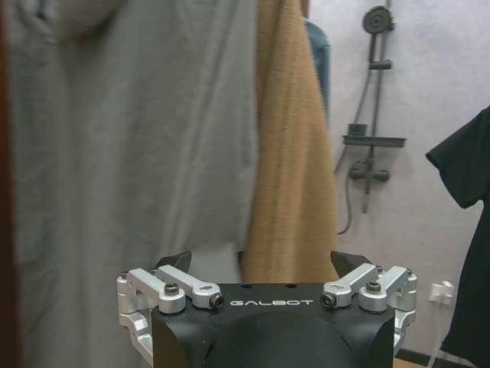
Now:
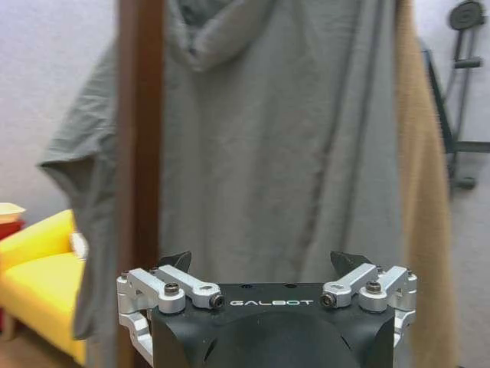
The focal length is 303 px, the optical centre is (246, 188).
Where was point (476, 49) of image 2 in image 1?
[387, 52]
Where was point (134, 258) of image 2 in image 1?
out of view
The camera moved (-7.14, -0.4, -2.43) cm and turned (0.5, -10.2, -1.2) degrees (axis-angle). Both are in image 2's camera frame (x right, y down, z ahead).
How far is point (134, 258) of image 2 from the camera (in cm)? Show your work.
Same point in image 1: out of view, so can't triangulate
Estimated depth ≈ 30.2 cm
